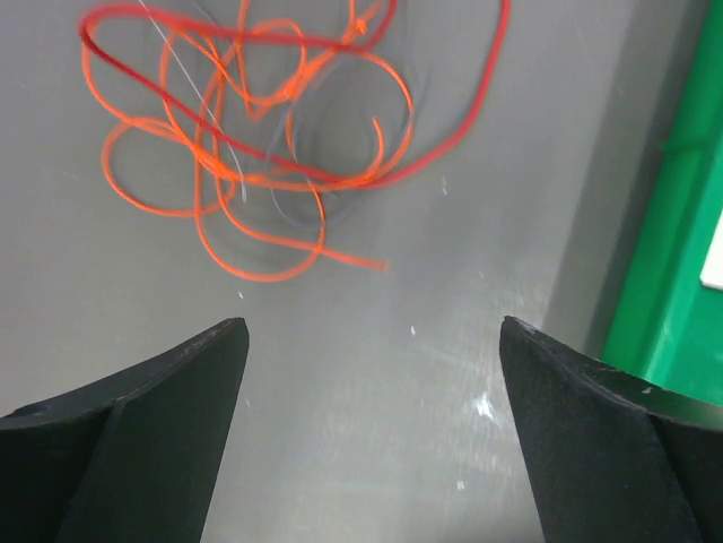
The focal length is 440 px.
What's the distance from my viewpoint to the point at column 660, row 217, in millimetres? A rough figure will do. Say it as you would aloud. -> two hundred thirty millimetres
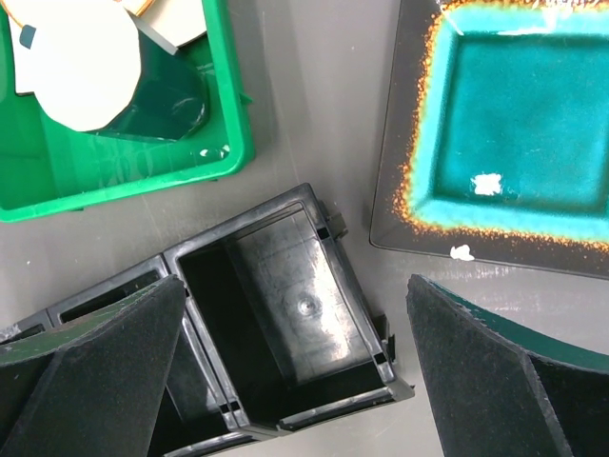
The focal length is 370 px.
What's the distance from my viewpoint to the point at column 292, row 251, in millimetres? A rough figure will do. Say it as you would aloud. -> three hundred twenty-nine millimetres
